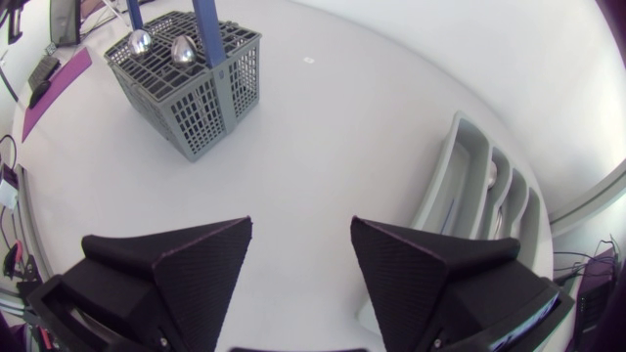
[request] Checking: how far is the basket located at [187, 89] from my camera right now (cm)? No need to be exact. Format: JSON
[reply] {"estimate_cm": 18}
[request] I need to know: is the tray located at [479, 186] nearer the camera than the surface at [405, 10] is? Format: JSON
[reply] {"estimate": true}
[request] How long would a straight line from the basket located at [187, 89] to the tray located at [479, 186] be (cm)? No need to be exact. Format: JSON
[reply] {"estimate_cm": 39}
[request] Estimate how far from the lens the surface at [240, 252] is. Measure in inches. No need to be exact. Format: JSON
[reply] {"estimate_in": 4}
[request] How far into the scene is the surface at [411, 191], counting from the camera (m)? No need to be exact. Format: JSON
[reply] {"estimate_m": 0.29}
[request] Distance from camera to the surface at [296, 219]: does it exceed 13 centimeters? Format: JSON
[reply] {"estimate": true}
